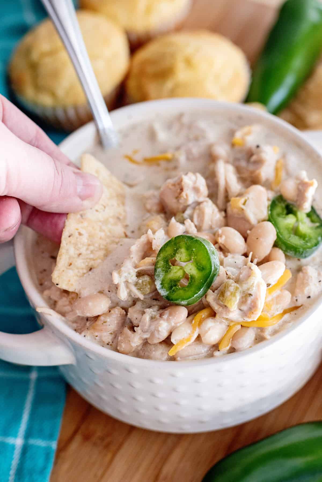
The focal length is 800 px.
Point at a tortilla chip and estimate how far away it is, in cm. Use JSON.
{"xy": [91, 230], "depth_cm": 32.6}
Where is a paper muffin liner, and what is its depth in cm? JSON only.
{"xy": [68, 112], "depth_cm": 47.8}
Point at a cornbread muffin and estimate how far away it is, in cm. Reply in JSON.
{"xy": [188, 68], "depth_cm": 46.5}
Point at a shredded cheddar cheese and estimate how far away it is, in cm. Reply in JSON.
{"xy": [268, 320], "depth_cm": 30.1}
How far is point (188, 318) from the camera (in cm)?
30.0
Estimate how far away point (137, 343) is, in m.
0.299
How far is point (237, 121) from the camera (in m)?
0.372
